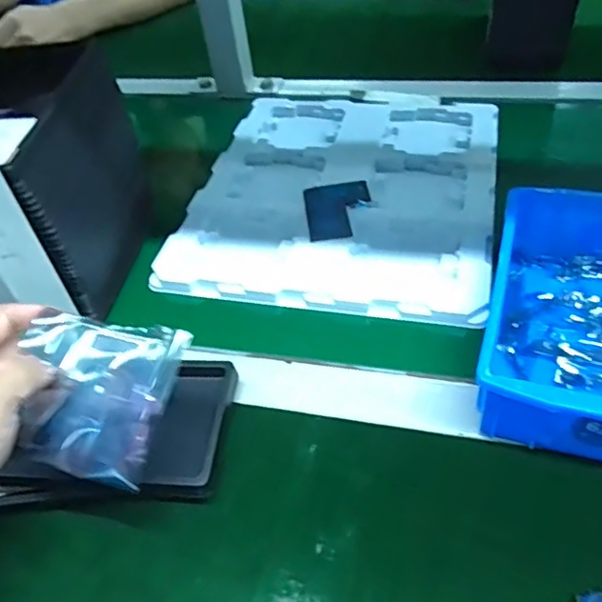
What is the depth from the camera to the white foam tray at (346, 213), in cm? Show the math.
Edge pixels: (151, 263), (489, 301)
Physical size across the line of sight ≈ 33.1 cm
Size in the image = √((489 − 151)² + (301 − 263)²) = 340 px
Focal length ≈ 580 px
Distance from the camera = focal length × physical size / size in the image = 580 × 33.1 / 340 = 56.5 cm
